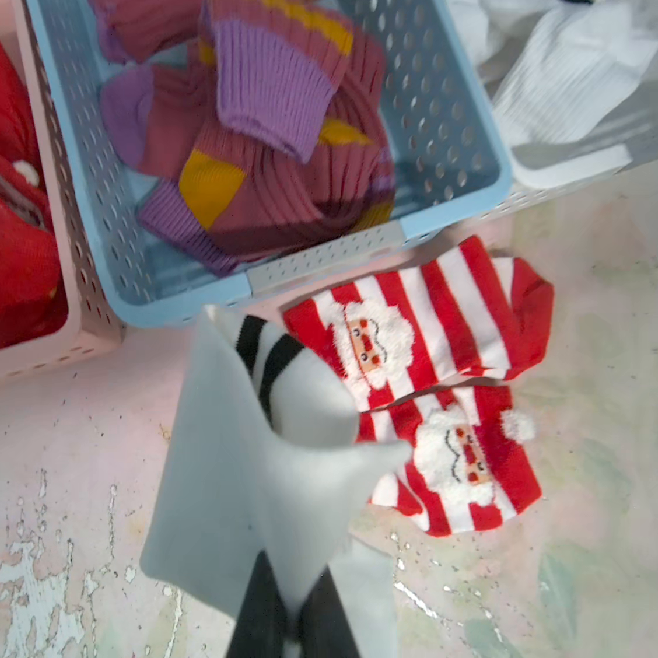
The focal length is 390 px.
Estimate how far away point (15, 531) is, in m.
0.245
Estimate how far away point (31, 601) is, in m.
0.239
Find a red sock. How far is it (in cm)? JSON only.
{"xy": [464, 486], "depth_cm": 23.7}
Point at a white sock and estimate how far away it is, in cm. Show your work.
Location: (584, 61)
Opposite edges: (531, 36), (606, 114)
Span in pixels = √((606 - 531)² + (114 - 36)²) = 108 px
True span ≈ 6.2 cm
Distance = focal length × true span / span in pixels = 390 × 6.2 / 108 = 22.4 cm
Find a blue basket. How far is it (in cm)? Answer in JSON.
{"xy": [452, 158], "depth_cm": 23.1}
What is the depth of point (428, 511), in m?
0.238
